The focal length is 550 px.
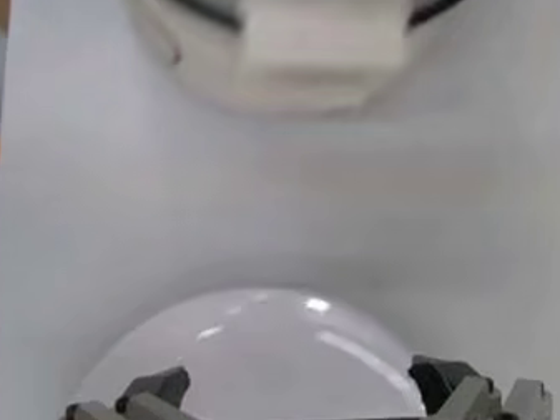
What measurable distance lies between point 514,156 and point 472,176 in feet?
0.146

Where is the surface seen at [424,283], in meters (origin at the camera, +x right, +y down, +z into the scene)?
(0.121, 0.062, 0.459)

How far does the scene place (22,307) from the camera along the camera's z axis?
0.417m

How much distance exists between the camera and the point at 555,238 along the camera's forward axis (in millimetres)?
481

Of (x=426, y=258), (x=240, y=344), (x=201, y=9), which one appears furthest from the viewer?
(x=426, y=258)

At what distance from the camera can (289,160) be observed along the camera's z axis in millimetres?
470

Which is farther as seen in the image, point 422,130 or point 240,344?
point 422,130

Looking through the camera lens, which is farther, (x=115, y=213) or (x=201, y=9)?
(x=115, y=213)

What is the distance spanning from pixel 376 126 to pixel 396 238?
9.9 centimetres

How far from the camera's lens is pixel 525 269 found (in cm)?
47.1

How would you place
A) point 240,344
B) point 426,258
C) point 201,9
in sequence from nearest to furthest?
1. point 201,9
2. point 240,344
3. point 426,258

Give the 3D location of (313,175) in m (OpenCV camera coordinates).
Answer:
(0.028, -0.029, 0.469)

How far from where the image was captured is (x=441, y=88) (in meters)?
0.501

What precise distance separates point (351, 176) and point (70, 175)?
0.233 m

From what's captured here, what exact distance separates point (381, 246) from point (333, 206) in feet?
0.173

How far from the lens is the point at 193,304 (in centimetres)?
42.0

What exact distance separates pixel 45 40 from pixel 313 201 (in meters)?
0.263

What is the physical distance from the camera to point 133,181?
450 millimetres

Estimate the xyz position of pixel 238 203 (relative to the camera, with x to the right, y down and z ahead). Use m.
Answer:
(-0.035, -0.005, 0.456)

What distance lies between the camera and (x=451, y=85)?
503 mm

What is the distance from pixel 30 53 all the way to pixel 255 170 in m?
0.211

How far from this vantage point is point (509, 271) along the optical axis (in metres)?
0.469

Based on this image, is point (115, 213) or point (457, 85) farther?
point (457, 85)
